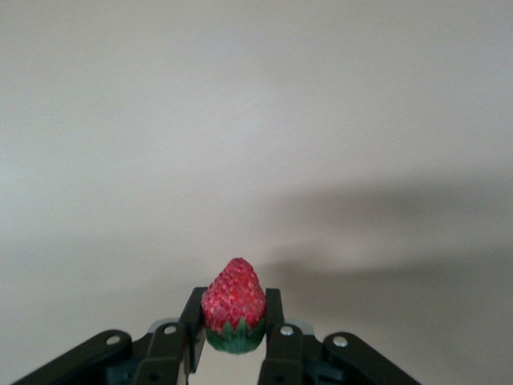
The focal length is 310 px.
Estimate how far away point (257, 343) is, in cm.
13.0
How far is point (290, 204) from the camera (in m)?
0.212
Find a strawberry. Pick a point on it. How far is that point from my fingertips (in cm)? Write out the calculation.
Where the fingertips would meet: at (238, 306), depth ≈ 16.4 cm
Strawberry: at (234, 298), depth ≈ 13.0 cm
Forward = object depth - fingertip depth = 13.0 - 16.4 = -3.4 cm
Right of the fingertips ≈ 0.1 cm
Down from the fingertips ≈ -1.6 cm
Distance = √(forward² + right² + down²) = √((-3.4)² + 0.1² + (-1.6)²) = 3.8 cm
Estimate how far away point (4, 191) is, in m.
0.251
